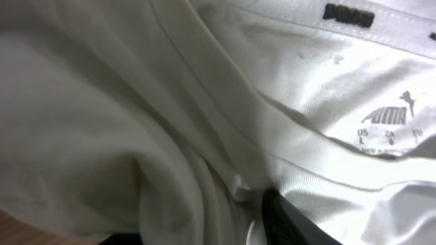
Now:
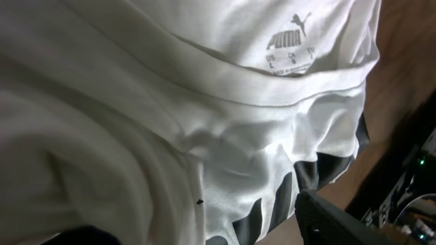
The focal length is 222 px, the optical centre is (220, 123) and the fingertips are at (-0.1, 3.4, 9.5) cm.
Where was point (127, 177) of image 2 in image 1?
[194, 216]
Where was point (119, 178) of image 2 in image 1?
[188, 215]
